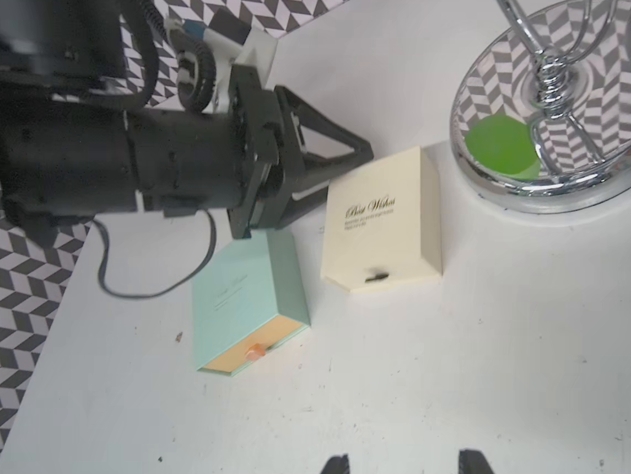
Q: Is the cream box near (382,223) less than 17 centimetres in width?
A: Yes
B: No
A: A
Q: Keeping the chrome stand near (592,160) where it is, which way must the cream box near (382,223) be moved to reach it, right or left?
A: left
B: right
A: B
